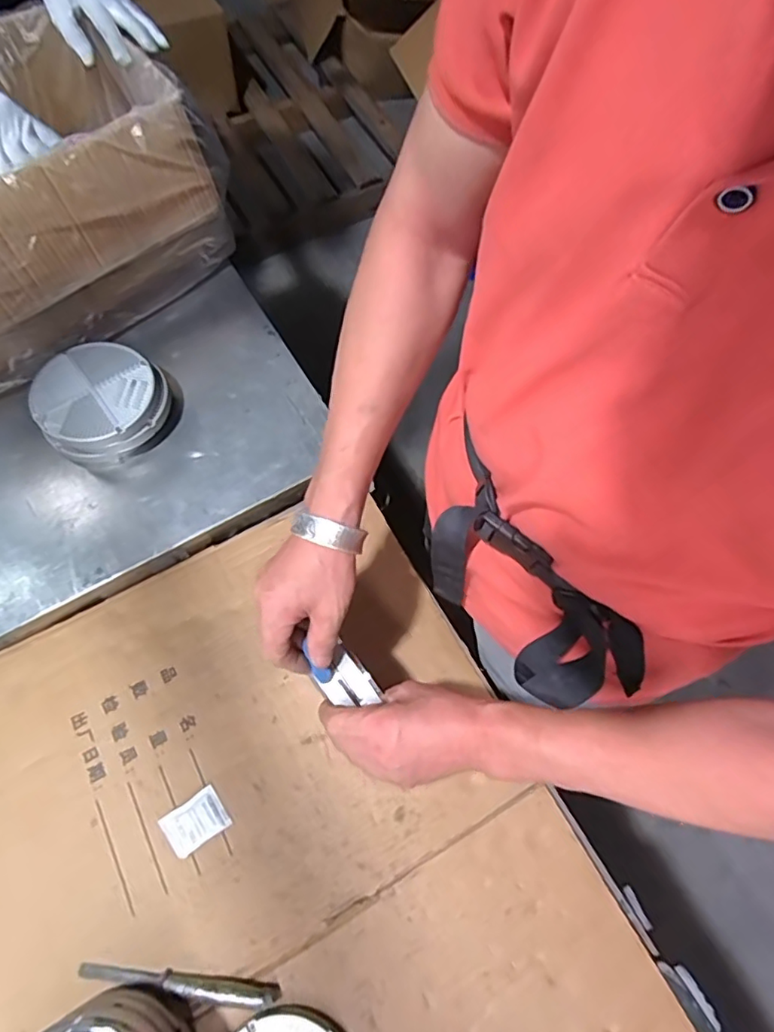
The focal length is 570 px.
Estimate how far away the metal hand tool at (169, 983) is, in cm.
51.2
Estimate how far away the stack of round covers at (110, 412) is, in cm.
69.1
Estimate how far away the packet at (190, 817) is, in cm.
56.9
